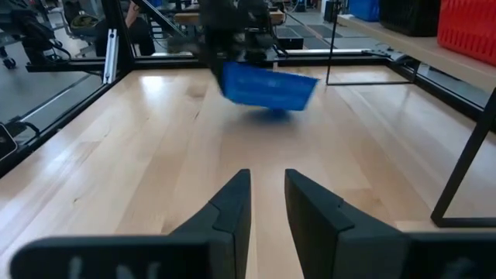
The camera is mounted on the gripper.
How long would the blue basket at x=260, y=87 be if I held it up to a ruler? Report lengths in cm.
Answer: Around 15.1 centimetres
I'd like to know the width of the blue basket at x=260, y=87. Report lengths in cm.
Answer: Around 5.8 centimetres
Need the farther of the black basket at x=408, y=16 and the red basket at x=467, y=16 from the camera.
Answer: The black basket
